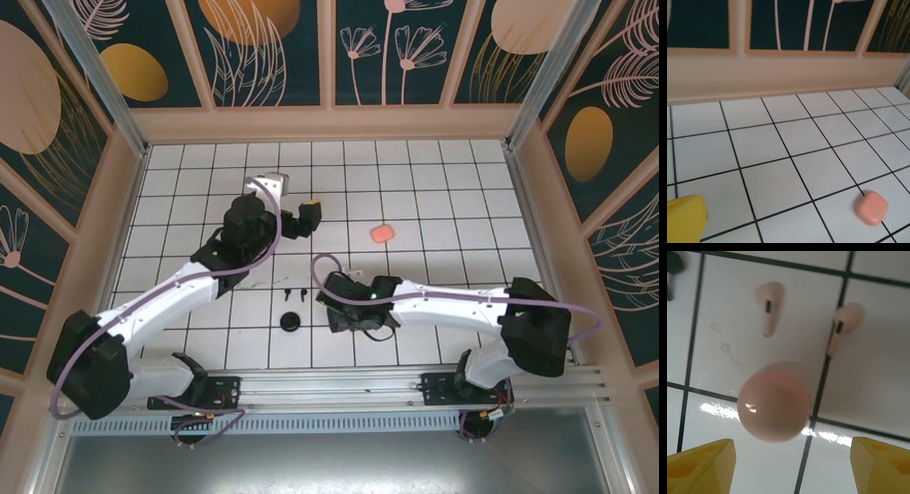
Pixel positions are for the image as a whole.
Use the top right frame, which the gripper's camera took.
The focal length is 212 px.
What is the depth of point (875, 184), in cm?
42.0
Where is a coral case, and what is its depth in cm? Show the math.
Location: (871, 208)
Endpoints: (862, 201), (883, 216)
Span in the image = √((883 − 862)² + (216 − 201)²) = 26 px
True span ≈ 4.3 cm
Distance = focal length × true span / span in the image = 212 × 4.3 / 26 = 35.1 cm
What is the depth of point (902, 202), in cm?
40.4
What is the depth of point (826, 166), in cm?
42.5
